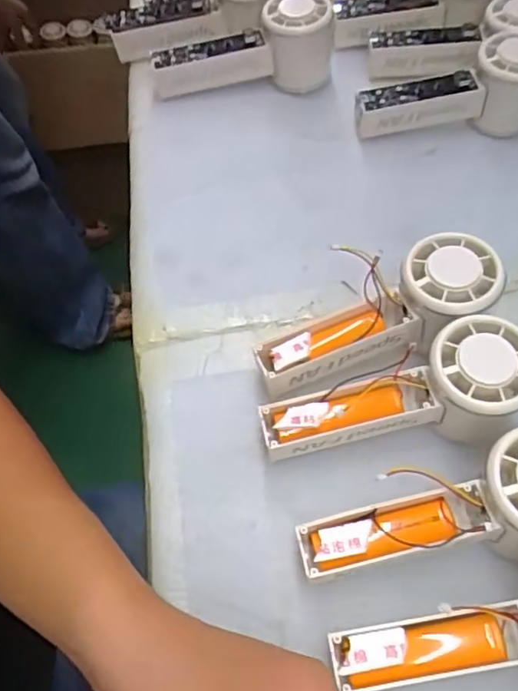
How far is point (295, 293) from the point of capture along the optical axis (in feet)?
1.31

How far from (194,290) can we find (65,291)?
29.46 inches

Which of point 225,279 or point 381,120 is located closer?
point 225,279

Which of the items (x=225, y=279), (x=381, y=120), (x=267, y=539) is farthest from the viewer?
(x=381, y=120)

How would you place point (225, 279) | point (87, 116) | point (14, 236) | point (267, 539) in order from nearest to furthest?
point (267, 539)
point (225, 279)
point (14, 236)
point (87, 116)

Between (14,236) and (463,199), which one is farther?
(14,236)

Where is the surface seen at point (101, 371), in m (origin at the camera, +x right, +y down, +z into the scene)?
(-0.324, 0.055, 1.213)

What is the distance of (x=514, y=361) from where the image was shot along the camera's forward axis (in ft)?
0.98

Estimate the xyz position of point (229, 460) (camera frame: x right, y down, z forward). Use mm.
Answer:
(-17, 67, 337)

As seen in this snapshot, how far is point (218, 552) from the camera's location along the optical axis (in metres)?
0.31

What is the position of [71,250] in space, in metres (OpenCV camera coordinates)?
(-0.334, -0.169, 1.058)

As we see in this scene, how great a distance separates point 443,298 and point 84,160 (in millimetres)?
1102

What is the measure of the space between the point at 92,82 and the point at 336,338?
3.291 feet

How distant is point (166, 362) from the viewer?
37.2 centimetres

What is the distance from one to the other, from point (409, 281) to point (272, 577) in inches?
7.17

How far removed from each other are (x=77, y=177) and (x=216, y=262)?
998mm

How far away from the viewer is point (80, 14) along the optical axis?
4.358 feet

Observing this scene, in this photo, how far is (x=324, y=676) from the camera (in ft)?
0.78

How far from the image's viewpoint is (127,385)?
1215 mm

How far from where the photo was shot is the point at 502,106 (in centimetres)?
46.6

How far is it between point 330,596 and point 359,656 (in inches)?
1.70

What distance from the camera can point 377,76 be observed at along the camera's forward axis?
0.52 meters

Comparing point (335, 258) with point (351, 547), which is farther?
point (335, 258)
